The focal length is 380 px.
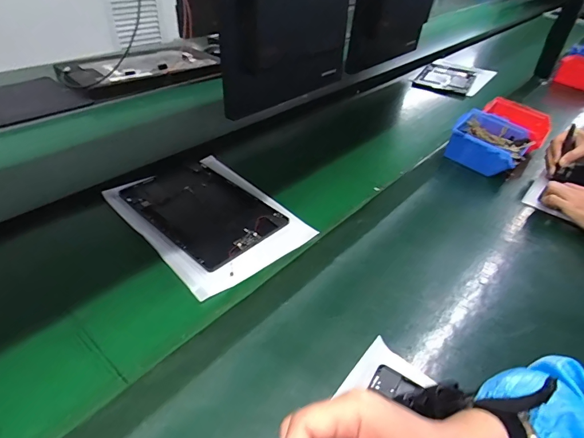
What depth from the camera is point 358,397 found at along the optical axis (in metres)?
0.238

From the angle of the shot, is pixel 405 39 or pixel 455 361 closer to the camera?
pixel 455 361

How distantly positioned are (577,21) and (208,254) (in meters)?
1.247

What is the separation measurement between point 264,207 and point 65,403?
368mm

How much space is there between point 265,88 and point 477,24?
0.956 metres

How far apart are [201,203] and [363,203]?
0.885 feet

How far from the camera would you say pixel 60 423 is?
0.355 m

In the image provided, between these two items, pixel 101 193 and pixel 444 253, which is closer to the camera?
pixel 444 253

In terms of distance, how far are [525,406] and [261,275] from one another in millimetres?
322

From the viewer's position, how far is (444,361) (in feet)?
1.394

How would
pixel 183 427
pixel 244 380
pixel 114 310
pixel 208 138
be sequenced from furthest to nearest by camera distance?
pixel 208 138, pixel 114 310, pixel 244 380, pixel 183 427

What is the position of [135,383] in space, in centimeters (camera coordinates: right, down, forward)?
(-15.7, 16.5, 38.5)

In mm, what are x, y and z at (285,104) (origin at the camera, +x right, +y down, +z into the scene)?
(-13, -252, 842)

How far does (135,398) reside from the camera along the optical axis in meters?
0.370

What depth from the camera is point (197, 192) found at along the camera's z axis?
65.1 centimetres

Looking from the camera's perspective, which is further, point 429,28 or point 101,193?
point 429,28

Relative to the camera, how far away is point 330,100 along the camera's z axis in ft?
3.301

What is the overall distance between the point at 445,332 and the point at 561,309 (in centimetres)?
16.5

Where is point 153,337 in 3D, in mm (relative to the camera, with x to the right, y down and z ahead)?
(-156, 133, 429)

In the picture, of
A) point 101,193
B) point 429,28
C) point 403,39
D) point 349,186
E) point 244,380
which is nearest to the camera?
point 244,380

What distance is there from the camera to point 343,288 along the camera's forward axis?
49.7cm

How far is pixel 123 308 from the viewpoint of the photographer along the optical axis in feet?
1.502

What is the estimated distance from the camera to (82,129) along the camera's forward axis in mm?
890
